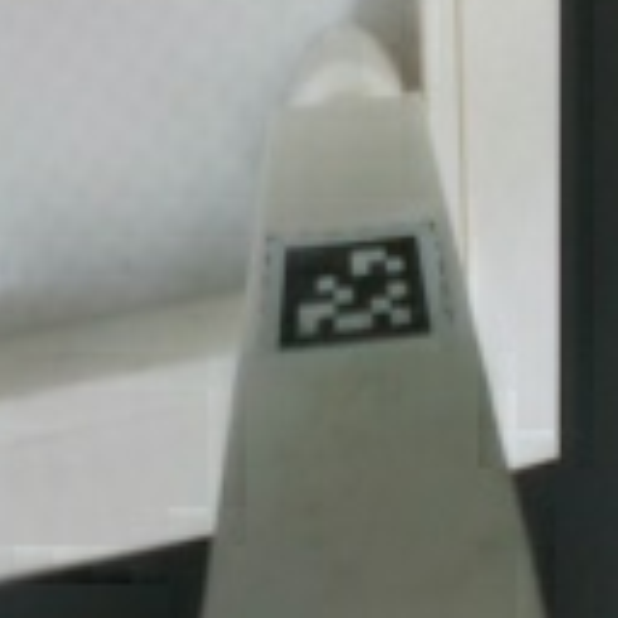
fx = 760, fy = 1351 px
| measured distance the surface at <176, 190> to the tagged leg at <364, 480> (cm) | 14.0 |
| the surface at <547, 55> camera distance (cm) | 16.7 |
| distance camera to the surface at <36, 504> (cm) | 19.6 |
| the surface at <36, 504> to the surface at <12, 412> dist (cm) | 1.5 |
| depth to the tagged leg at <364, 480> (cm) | 7.5 |
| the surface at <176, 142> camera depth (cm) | 20.3 |
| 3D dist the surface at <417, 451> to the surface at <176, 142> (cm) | 13.8 |
